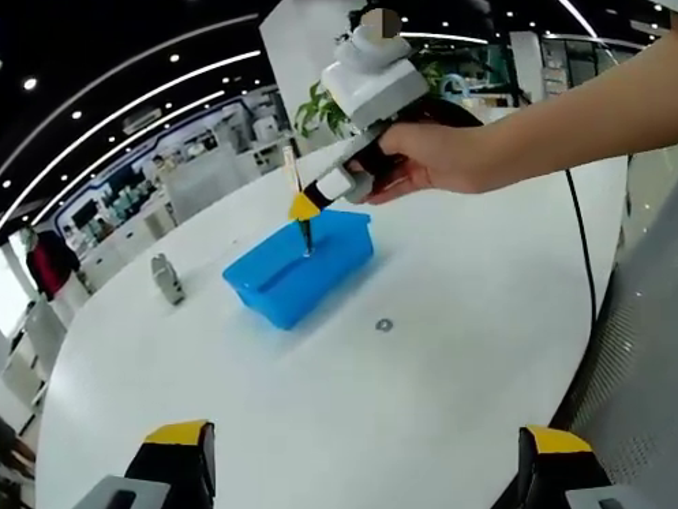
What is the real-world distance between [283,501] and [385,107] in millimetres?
295

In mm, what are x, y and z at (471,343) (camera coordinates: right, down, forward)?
(109, 72, 212)

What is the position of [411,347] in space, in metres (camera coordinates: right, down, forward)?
(0.061, 0.079, 0.231)

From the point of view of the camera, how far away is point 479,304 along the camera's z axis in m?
0.243

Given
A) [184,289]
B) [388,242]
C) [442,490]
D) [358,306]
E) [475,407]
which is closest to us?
[442,490]

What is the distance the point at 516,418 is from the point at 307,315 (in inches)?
9.08

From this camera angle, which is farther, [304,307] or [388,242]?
[388,242]

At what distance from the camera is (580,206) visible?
32.0 cm

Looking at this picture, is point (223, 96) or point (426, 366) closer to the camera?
point (426, 366)

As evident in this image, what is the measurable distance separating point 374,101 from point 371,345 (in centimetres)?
20.3

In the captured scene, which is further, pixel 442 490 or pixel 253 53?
pixel 253 53

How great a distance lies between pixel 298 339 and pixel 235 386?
0.083 meters

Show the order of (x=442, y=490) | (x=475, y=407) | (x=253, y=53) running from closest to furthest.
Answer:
(x=442, y=490) → (x=475, y=407) → (x=253, y=53)

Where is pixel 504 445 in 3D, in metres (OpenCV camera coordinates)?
(0.105, 0.122, 0.133)

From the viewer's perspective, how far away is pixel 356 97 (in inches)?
7.56

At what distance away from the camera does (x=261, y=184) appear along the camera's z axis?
3.214 feet

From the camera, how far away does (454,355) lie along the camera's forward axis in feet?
0.685

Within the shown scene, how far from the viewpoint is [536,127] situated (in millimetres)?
153

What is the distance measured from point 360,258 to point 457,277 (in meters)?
0.122

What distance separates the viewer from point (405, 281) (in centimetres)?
30.7

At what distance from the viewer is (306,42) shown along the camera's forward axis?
8.588 feet

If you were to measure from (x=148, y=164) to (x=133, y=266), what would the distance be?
4.656m

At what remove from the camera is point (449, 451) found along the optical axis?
0.146m
